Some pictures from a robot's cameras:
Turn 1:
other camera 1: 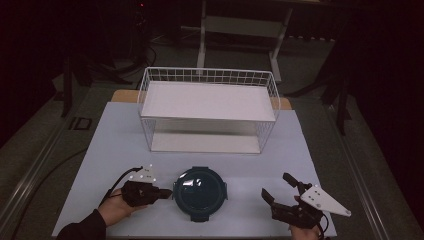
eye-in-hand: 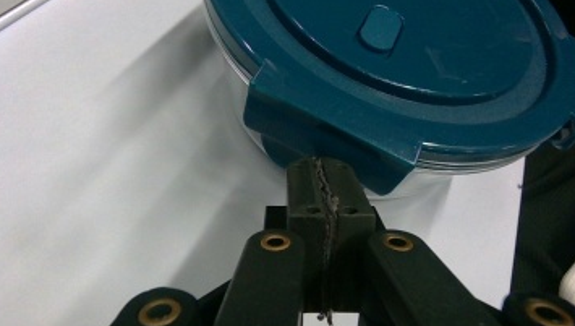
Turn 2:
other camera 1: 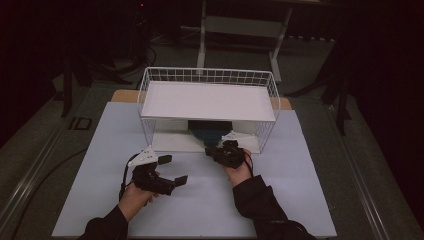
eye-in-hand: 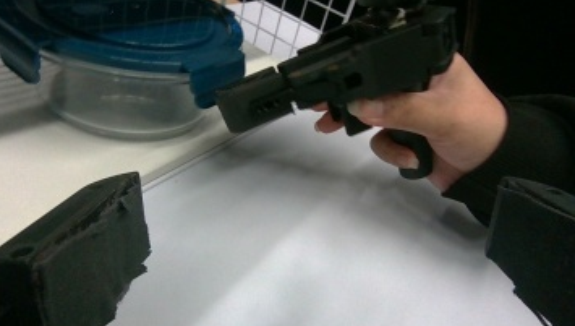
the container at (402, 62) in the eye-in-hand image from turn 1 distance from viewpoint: 102 mm
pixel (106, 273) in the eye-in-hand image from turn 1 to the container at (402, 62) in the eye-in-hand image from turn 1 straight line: 123 mm
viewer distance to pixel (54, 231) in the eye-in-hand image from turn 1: 129 mm
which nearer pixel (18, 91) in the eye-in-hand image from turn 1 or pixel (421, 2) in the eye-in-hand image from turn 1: pixel (421, 2) in the eye-in-hand image from turn 1
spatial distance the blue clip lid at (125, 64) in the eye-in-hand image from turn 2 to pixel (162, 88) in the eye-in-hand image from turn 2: 29 mm
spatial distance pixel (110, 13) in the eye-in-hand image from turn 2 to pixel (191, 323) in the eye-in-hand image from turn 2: 191 mm
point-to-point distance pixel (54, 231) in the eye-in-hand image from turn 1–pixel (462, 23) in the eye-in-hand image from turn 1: 164 mm
